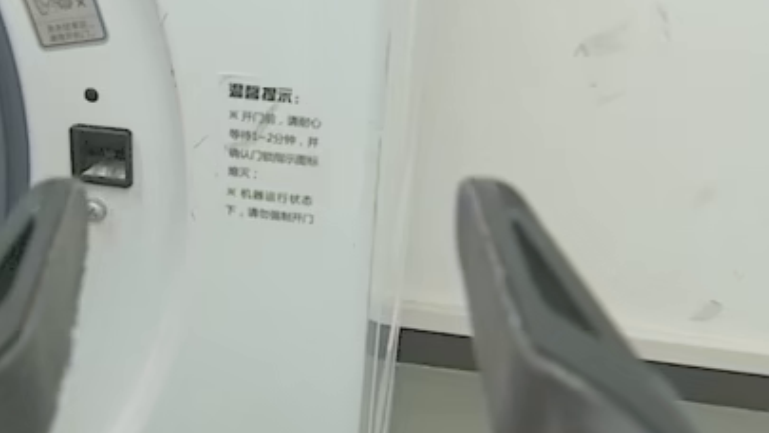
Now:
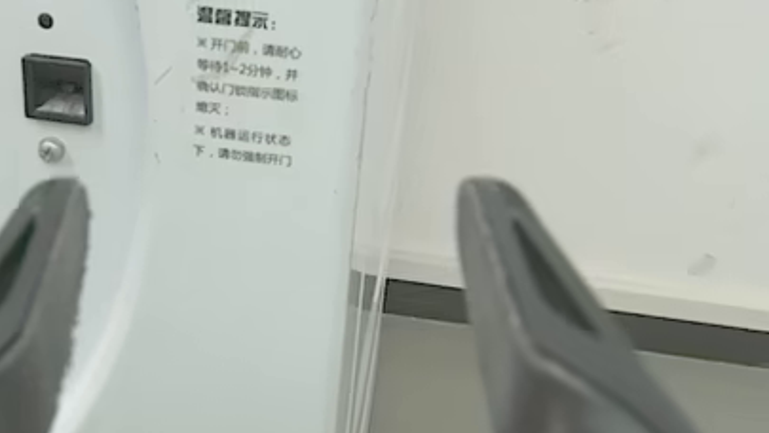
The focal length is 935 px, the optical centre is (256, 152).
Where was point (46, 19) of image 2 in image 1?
[92, 94]
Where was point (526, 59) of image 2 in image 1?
[530, 112]
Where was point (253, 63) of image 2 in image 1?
[279, 132]
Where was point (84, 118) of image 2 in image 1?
[125, 181]
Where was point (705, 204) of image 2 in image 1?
[708, 250]
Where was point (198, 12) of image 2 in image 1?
[229, 88]
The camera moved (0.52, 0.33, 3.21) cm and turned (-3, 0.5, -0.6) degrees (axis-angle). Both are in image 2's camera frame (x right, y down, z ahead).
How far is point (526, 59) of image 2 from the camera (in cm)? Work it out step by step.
In image 1: (530, 112)
Lens distortion: small
Without the rotation = (530, 112) rotated by (3, -0.5, 0.6) degrees = (523, 66)
Shift in y = 66 − 59 = 7 px, too small to triangulate
Depth ≈ 86.2 cm
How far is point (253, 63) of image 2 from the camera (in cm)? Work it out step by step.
In image 1: (279, 132)
Lens distortion: small
Without the rotation = (279, 132) rotated by (3, -0.5, 0.6) degrees = (271, 83)
Shift in y = 83 − 63 = 20 px
Pixels from centre = 83 − 152 = -69 px
Depth = (focal length × move down − pixels from centre × move ahead) / shift = (935 × 0.33 − (-69) × 3.21) / 20 = (308.55 − (-221.49)) / 20 = 530.04 / 20 = 26.5 cm
